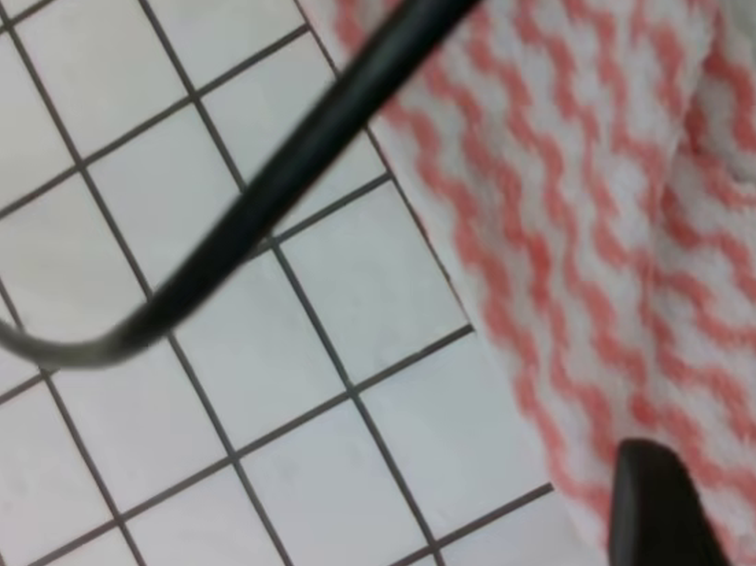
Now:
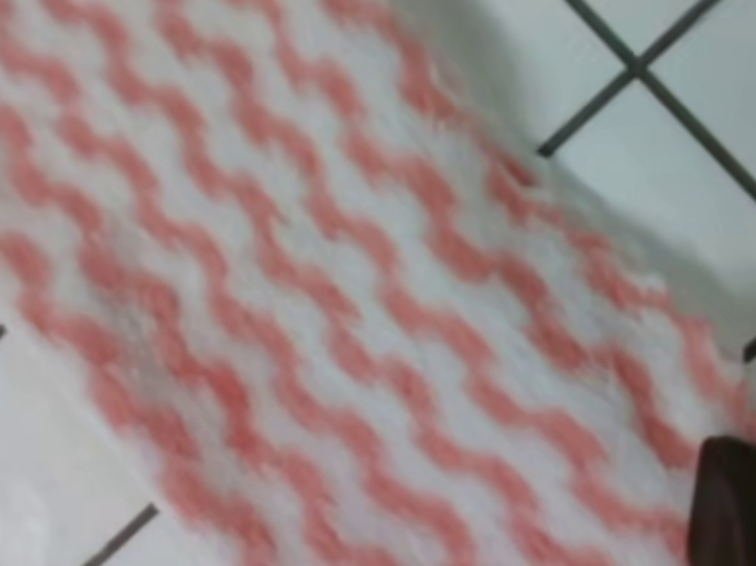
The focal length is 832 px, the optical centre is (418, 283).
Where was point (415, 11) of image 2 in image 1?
[742, 23]
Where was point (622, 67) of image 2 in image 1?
out of view
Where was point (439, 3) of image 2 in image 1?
out of view
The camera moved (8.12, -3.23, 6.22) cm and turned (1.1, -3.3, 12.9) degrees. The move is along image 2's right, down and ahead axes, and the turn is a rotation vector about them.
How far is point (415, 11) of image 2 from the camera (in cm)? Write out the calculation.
In image 1: (742, 23)
Lens distortion: small
With the camera's turn undone = (742, 23) rotated by (-1.1, 3.3, -12.9) degrees = (729, -37)
Shift in x = 729 - 415 = 314 px
Pixels from centre = 729 - 418 = 311 px
Depth = (focal length · move right - pixels from centre · move ahead) / shift = (832 · 8.12 - 311 · 6.22) / 314 = (6755.84 - 1934.42) / 314 = 4821.42 / 314 = 15.4 cm
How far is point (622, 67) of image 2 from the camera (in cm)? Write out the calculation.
In image 1: out of view, so can't triangulate
Estimated depth ≈ 14.9 cm
